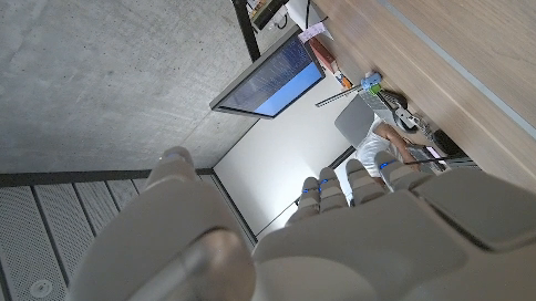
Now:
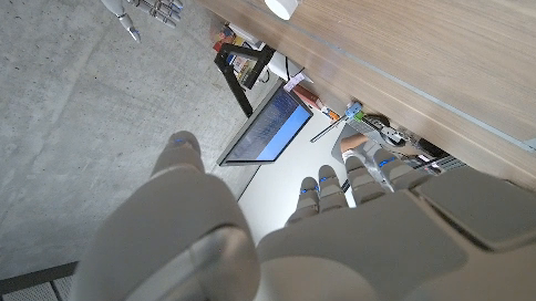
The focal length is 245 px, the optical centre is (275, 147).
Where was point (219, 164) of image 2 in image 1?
[214, 107]
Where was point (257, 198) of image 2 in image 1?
[251, 152]
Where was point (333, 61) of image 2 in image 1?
[365, 12]
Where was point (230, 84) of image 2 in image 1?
[240, 20]
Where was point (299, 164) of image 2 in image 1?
[299, 126]
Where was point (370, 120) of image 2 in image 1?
[386, 96]
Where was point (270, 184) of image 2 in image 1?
[267, 140]
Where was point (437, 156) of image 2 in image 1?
[450, 154]
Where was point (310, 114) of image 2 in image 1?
[322, 76]
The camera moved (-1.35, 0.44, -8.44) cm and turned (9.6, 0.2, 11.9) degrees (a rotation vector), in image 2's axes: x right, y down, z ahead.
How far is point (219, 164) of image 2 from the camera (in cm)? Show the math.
Match in image 1: (214, 107)
Lens distortion: small
Without the rotation = (214, 107) rotated by (-9.6, -0.2, -11.9) degrees = (211, 161)
Parallax in x = 211 − 219 = -8 px, too small to triangulate
Estimated depth ≈ 91.4 cm
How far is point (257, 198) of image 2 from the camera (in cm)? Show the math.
Match in image 1: (251, 152)
Lens distortion: small
Without the rotation = (251, 152) rotated by (-9.6, -0.2, -11.9) degrees = (256, 198)
Parallax in x = 256 − 257 = -1 px, too small to triangulate
Estimated depth ≈ 279.9 cm
